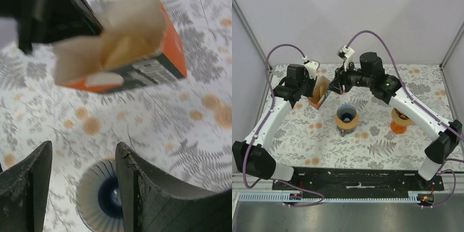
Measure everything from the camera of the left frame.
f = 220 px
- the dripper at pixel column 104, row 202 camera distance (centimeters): 33.6
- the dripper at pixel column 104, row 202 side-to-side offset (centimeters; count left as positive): -3.0
